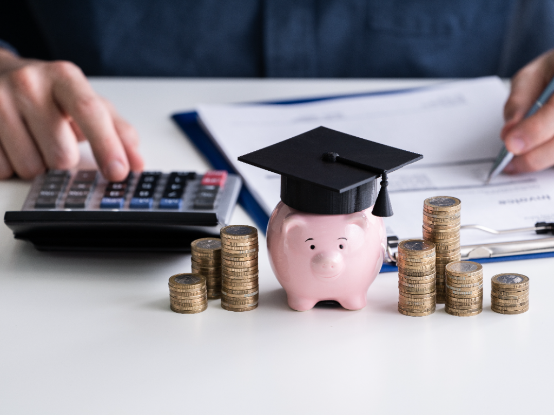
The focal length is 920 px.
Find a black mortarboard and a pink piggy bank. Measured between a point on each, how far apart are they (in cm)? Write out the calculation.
Black mortarboard: pixel (331, 171), depth ~ 53.5 cm
Pink piggy bank: pixel (325, 255), depth ~ 54.6 cm
Offset across the image ~ 4.9 cm
Depth offset = 54.6 - 53.5 = 1.1 cm
Total distance = sqrt(offset across the image**2 + depth offset**2) = sqrt(4.9**2 + 1.1**2) = 5.0 cm
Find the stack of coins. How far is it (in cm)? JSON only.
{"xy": [442, 234], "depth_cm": 57.7}
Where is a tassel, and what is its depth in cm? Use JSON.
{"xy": [383, 200], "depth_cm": 53.9}
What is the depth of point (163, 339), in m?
0.547
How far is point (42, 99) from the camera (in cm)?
82.7
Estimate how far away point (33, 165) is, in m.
0.812
